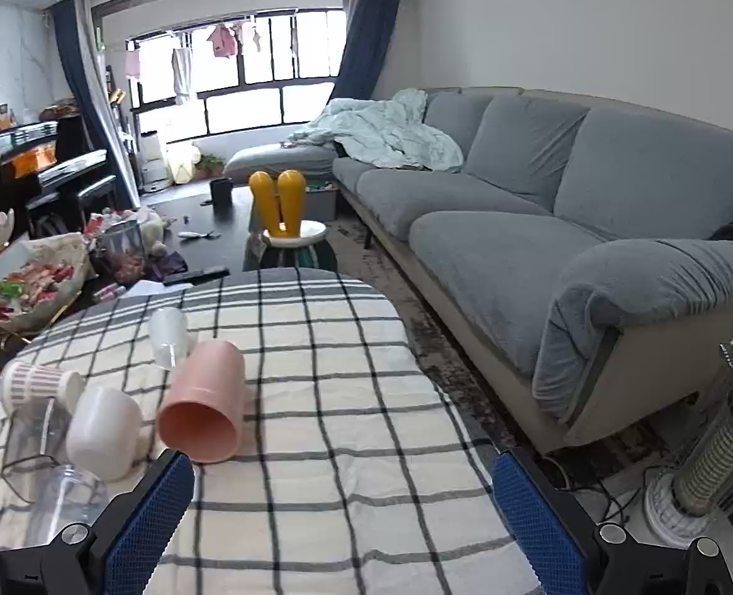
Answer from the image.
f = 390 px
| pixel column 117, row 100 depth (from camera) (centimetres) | 325 |
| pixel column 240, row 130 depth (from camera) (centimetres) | 436 |
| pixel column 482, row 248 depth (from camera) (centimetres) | 93 |
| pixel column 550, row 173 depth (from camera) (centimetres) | 140 |
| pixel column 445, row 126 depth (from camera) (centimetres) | 220 |
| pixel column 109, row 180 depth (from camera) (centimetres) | 257 |
